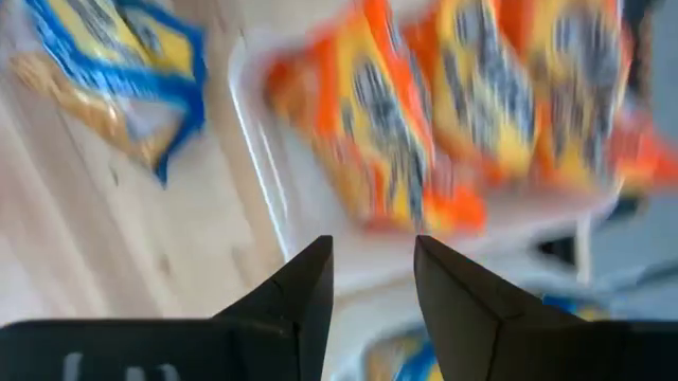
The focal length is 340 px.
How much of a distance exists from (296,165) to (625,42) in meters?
0.195

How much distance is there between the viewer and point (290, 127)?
0.809 feet

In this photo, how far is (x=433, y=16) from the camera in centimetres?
17.2

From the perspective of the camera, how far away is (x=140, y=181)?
25.0cm

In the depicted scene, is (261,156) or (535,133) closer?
(535,133)

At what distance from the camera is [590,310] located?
223 millimetres

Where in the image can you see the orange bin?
[425, 116]

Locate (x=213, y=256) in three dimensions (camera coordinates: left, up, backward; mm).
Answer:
(100, -50, -269)

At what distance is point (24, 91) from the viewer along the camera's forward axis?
0.230m

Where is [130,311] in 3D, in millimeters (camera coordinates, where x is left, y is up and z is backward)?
(170, -96, -277)

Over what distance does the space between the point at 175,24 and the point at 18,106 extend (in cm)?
14.5

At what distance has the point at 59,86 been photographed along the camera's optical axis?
19.3 cm

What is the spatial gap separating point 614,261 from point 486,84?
234mm

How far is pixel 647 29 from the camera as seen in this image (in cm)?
24.1

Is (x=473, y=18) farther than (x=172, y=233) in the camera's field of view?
No

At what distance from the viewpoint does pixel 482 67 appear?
6.60 inches

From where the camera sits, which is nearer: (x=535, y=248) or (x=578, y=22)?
(x=578, y=22)

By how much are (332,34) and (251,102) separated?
101mm
